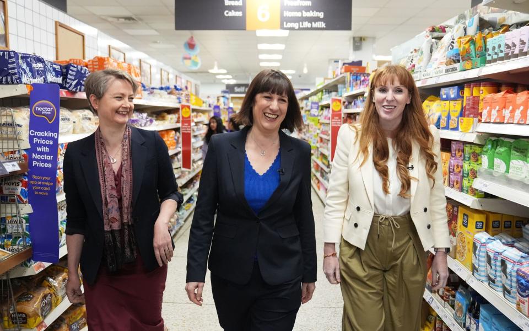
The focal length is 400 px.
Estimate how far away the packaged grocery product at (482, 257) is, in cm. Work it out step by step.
Edges: (485, 231), (477, 279)
True span ≈ 25.0 cm
Apparent span = sqrt((485 - 477)^2 + (279 - 231)^2) = 49 px
Depth = focal length * true span / apparent span = 400 * 25.0 / 49 = 204.1 cm
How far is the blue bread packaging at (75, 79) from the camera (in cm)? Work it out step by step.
Edges: (75, 64), (75, 92)
True span ≈ 18.7 cm
Apparent span = 92 - 64 = 28 px
Depth = focal length * true span / apparent span = 400 * 18.7 / 28 = 267.1 cm
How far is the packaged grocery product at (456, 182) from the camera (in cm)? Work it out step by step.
Edges: (455, 173), (455, 189)
True span ≈ 9.7 cm
Apparent span = 189 - 173 = 16 px
Depth = focal length * true span / apparent span = 400 * 9.7 / 16 = 242.5 cm
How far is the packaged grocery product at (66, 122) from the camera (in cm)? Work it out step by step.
Edges: (64, 107), (63, 134)
True span ≈ 18.3 cm
Apparent span = sqrt((64 - 63)^2 + (134 - 107)^2) = 27 px
Depth = focal length * true span / apparent span = 400 * 18.3 / 27 = 271.1 cm
